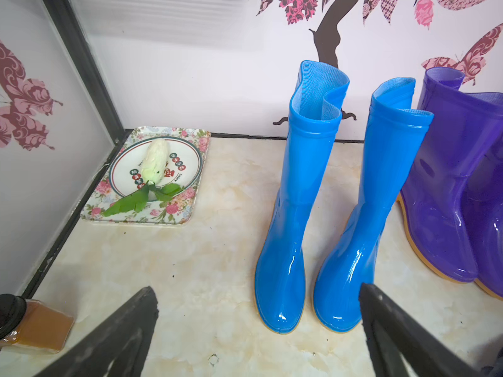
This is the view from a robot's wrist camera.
> Which lies nearer to the arm's fingertips, the pale vegetable at pixel column 154, row 160 or the amber jar at pixel column 15, row 323?
The closer one is the amber jar.
